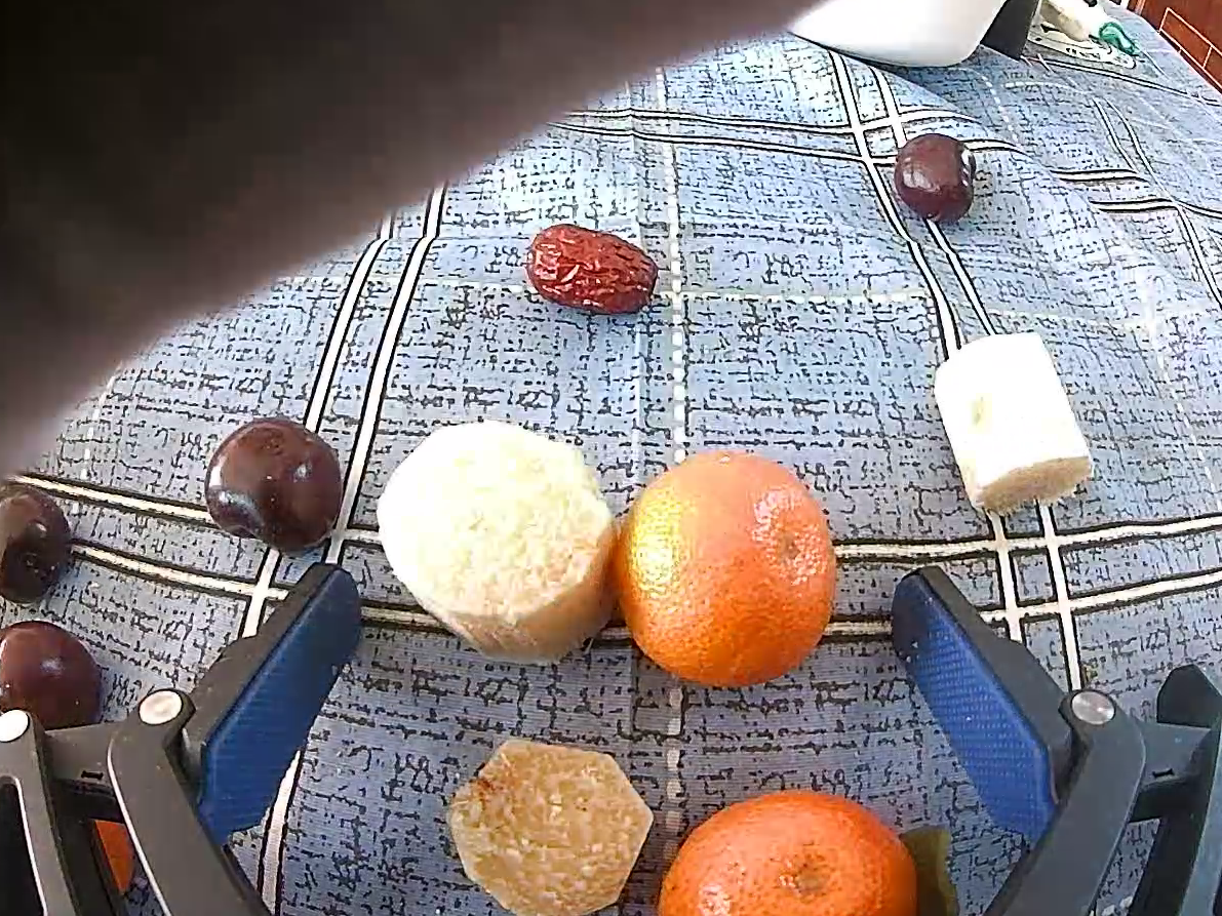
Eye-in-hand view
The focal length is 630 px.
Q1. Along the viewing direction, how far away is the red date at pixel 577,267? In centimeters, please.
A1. 14.4 centimeters.

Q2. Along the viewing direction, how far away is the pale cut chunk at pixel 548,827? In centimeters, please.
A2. 7.4 centimeters.

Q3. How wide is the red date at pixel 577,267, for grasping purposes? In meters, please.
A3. 0.019 meters.

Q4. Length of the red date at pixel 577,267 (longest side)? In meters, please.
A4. 0.030 meters.

